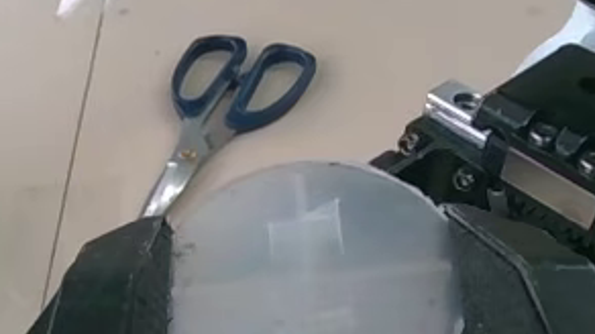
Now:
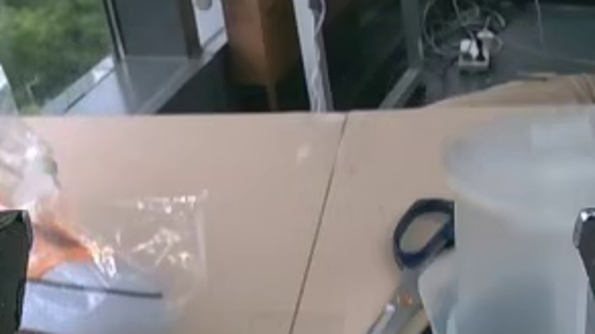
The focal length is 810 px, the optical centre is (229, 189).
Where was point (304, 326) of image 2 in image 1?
[77, 197]
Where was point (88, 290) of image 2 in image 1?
out of view
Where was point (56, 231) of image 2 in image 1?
out of view
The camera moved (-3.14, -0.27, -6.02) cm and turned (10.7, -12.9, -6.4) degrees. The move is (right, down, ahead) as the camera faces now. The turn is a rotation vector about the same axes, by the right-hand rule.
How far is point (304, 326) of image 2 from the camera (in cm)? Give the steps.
In image 1: (77, 197)
Lens distortion: small
With the camera's turn undone = (77, 197) rotated by (-10.7, 12.9, 6.4) degrees = (252, 342)
Disparity in x = 252 - 304 = -52 px
Pixels from centre = 252 - 229 = 23 px
Depth = (focal length · move right - pixels from centre · move ahead) / disparity = (810 · (-3.14) - 23 · (-6.02)) / (-52) = (-2543.4 - (-138.46)) / (-52) = -2404.94 / (-52) = 46.2 cm
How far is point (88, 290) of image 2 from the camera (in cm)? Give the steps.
In image 1: out of view, so can't triangulate
Estimated depth ≈ 41.5 cm
